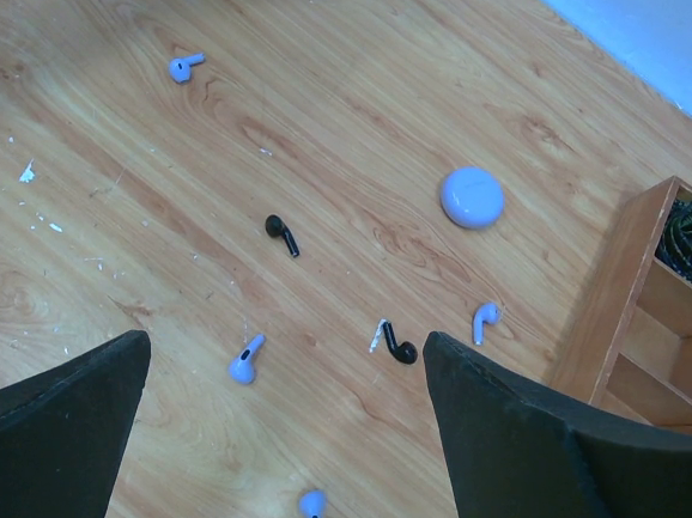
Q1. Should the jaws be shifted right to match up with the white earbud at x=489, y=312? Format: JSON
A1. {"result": true}

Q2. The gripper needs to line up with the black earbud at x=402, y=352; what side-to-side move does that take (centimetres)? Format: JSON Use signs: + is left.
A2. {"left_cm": -7.2}

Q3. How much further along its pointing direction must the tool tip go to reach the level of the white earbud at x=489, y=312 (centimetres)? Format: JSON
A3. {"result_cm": 11.8}

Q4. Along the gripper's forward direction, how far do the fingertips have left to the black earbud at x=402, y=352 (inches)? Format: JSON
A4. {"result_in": 3.4}

